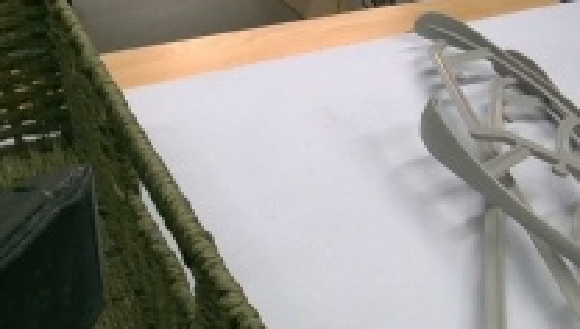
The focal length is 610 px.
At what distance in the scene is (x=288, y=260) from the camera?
0.33m

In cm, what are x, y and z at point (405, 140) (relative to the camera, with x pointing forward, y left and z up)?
(43.4, -8.4, 1.7)

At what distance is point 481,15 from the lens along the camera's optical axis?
0.66 m

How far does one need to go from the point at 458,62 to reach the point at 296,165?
0.21 meters

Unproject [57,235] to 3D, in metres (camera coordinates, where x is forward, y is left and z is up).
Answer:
(0.080, 0.030, -0.009)

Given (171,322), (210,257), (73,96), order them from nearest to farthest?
1. (210,257)
2. (171,322)
3. (73,96)

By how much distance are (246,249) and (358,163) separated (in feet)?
0.36

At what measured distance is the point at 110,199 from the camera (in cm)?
30.4

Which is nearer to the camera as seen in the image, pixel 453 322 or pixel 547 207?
pixel 453 322

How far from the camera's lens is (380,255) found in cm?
34.3

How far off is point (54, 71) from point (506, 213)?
28.9cm

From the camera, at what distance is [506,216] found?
376 mm

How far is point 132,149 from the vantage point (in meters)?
0.22

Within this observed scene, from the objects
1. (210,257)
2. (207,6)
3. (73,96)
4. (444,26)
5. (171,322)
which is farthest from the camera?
(207,6)

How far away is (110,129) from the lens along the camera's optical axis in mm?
245

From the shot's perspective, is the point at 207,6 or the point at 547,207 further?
the point at 207,6

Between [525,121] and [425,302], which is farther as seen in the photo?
[525,121]

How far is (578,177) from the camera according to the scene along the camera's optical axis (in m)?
0.39

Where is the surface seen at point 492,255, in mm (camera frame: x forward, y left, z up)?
(340, -115, -51)

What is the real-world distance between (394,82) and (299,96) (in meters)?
0.09

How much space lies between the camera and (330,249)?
34.3 cm

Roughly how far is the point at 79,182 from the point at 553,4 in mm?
735

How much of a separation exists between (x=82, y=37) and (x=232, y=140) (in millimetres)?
160
